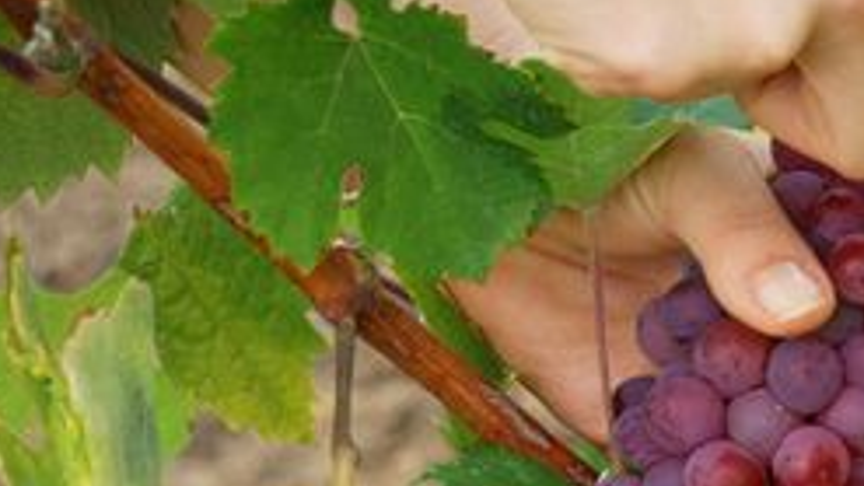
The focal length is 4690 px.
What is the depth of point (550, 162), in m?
1.037
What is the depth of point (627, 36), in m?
0.911
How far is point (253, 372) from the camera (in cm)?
115.3
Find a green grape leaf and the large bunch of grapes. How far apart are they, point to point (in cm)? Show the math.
Green grape leaf: at (376, 120), depth ≈ 100.7 cm
Large bunch of grapes: at (771, 438), depth ≈ 99.2 cm
Difference across the image ≈ 10.9 cm
Depth difference = 100.7 - 99.2 = 1.5 cm
Total distance = √(difference across the image² + depth difference²) = √(10.9² + 1.5²) = 11.0 cm
